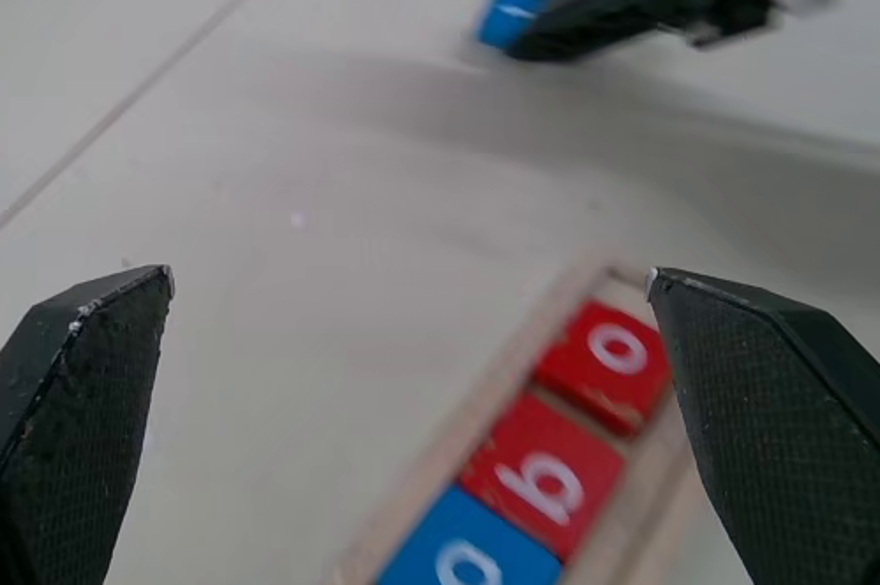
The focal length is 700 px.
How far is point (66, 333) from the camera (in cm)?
7.1
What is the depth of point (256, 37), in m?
0.322
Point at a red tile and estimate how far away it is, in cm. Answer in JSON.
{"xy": [542, 471], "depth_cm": 16.8}
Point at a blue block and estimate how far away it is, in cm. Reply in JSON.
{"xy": [471, 577], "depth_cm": 15.2}
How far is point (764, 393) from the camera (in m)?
0.075
